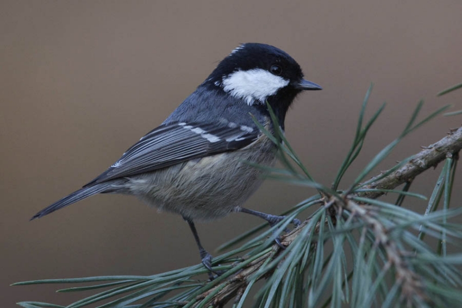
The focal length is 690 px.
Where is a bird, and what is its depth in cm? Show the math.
Location: (208, 143)
Endpoints: (30, 219), (300, 67)
Span in the image = sqrt((300 - 30)^2 + (219 - 67)^2) = 310 px
True span: about 10.1 cm
Distance from the camera = focal length * true span / span in the image = 690 * 10.1 / 310 = 22.5 cm
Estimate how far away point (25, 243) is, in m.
0.259
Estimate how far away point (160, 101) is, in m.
0.273
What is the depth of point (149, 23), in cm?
28.3
